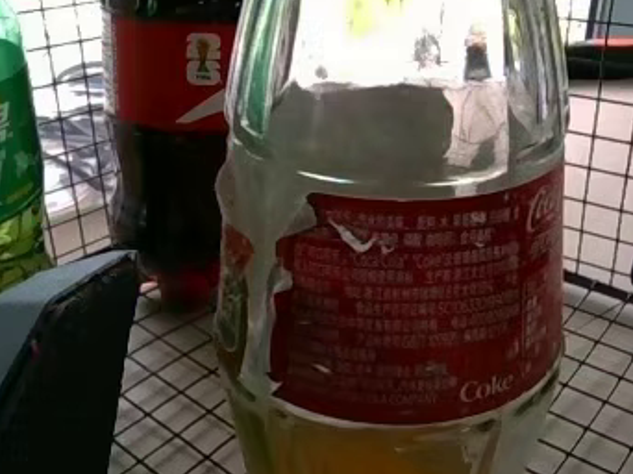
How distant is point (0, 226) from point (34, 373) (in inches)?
4.64

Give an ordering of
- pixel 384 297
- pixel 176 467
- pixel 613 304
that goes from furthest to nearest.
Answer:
1. pixel 613 304
2. pixel 176 467
3. pixel 384 297

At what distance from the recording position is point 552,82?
102 millimetres

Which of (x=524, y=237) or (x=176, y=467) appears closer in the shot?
(x=524, y=237)

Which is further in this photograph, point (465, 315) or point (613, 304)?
point (613, 304)

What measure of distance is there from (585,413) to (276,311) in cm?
15.3

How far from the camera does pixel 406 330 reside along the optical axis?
0.311 ft

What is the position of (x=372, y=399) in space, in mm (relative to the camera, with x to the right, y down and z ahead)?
(8, 22, 98)

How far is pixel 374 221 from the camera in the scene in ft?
0.298

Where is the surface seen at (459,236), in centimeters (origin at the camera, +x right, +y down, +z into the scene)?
(1.8, 0.0, 9.2)

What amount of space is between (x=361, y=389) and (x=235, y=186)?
0.106 ft

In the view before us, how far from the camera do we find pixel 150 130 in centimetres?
22.7

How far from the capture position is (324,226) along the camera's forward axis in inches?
3.64

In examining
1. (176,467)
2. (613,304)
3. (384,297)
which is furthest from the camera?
(613,304)

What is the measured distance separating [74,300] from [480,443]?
6.3 cm

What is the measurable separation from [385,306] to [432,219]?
1.3 cm

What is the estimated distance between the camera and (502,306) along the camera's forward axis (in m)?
0.097

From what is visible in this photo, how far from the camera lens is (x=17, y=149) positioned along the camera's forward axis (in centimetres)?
17.3

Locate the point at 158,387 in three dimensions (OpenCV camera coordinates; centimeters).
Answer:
(-4.9, 4.7, 22.7)

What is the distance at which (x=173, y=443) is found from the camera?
20.6 centimetres

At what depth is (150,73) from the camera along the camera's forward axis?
219 mm

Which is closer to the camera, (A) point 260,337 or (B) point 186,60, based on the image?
(A) point 260,337
